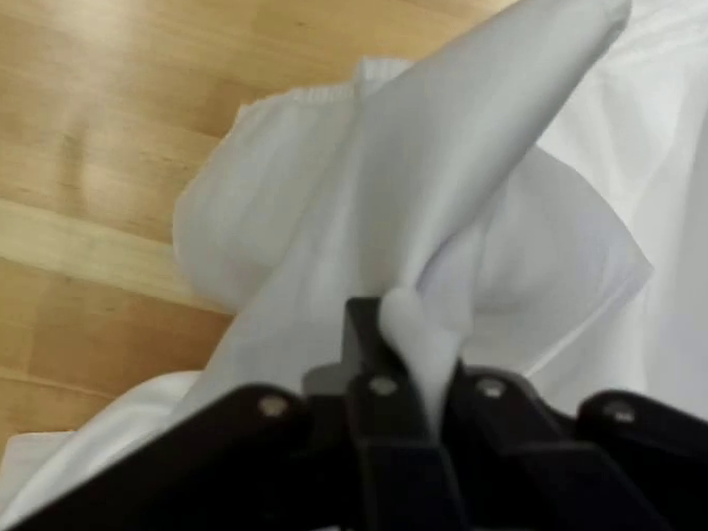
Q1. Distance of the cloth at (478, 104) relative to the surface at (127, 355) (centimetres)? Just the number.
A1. 23.4

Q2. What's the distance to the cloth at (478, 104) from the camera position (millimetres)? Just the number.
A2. 179

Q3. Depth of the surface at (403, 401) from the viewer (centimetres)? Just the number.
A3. 12.4

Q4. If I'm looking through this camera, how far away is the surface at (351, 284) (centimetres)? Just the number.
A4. 17.8

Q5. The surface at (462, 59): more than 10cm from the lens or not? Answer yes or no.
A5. yes

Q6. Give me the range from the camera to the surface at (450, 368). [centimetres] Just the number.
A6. 13.9

